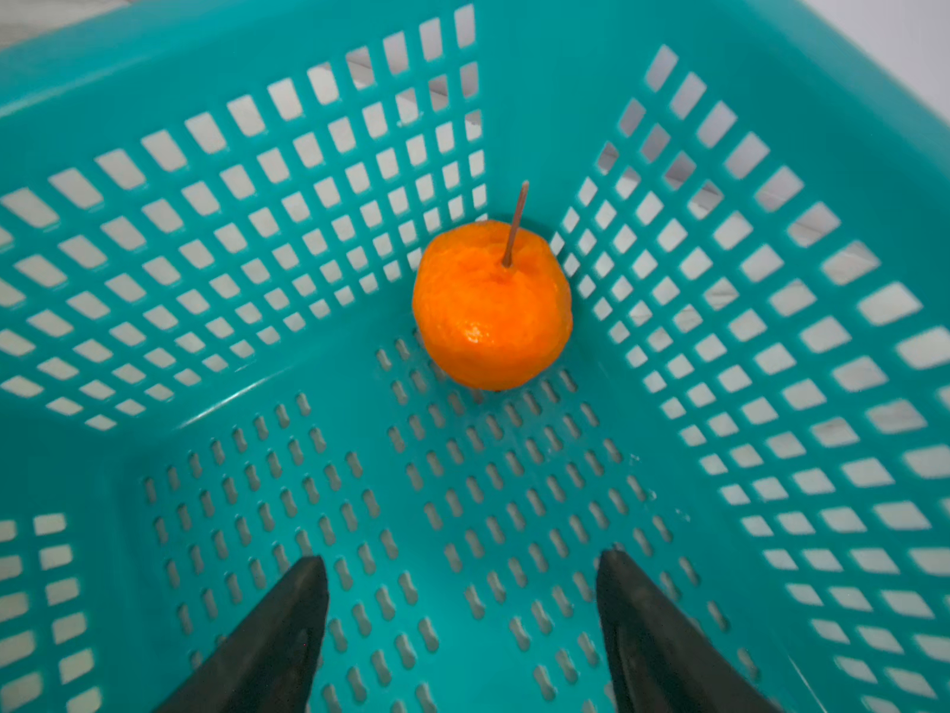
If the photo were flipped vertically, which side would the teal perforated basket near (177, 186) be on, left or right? left
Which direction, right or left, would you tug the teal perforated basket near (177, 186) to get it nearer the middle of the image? right
